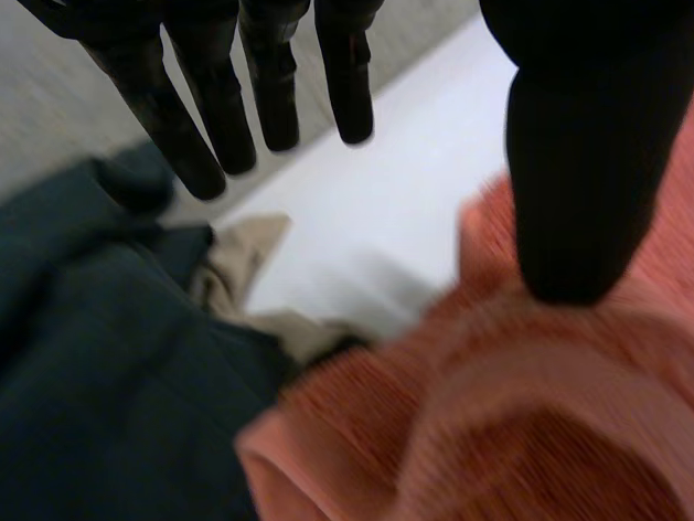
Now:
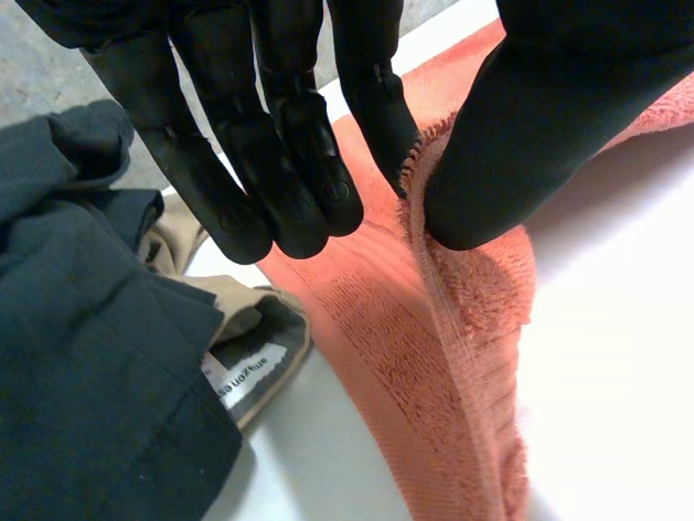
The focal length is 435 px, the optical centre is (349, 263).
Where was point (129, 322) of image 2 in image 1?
[189, 381]
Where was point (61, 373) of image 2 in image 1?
[115, 453]
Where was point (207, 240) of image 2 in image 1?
[262, 269]
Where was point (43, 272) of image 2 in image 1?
[90, 329]
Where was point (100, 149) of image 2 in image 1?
[145, 186]
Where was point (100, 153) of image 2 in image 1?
[145, 191]
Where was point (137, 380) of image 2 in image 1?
[203, 453]
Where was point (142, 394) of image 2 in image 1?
[211, 471]
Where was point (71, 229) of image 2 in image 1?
[118, 275]
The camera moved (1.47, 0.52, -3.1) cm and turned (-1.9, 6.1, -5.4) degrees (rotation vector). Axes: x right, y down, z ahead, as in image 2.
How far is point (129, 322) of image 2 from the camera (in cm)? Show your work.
In image 1: (189, 381)
Lens distortion: small
With the camera's turn undone = (189, 381) rotated by (1.9, -6.1, 5.4) degrees = (125, 353)
Disparity in y = 353 − 322 = 31 px
Pixels from centre = 353 − 263 = 90 px
Depth = (focal length × move down − pixels from centre × move ahead) / disparity = (435 × 0.52 − 90 × (-3.1)) / 31 = (226.2 − (-279)) / 31 = 505.2 / 31 = 16.3 cm
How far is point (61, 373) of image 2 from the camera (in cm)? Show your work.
In image 1: (115, 453)
Lens distortion: small
With the camera's turn undone = (115, 453) rotated by (1.9, -6.1, 5.4) degrees = (38, 422)
Disparity in y = 422 − 373 = 49 px
Pixels from centre = 422 − 263 = 159 px
Depth = (focal length × move down − pixels from centre × move ahead) / disparity = (435 × 0.52 − 159 × (-3.1)) / 49 = (226.2 − (-492.9)) / 49 = 719.1 / 49 = 14.7 cm
